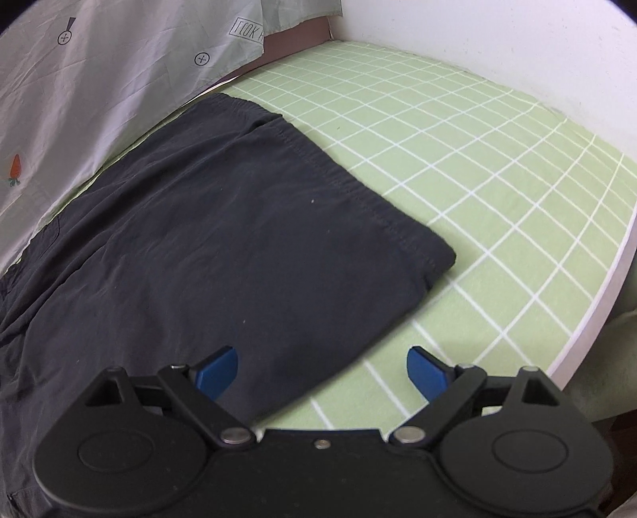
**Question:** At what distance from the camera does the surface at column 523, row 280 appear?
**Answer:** Relative to the camera, the surface at column 523, row 280 sits at a depth of 166 mm.

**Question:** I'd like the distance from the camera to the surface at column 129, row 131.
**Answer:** In camera coordinates, the surface at column 129, row 131 has a depth of 409 mm.

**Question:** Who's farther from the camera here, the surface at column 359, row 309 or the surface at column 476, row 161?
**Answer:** As for the surface at column 359, row 309 and the surface at column 476, row 161, the farther away is the surface at column 476, row 161.

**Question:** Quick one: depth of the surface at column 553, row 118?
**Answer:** The image puts the surface at column 553, row 118 at a depth of 255 mm.

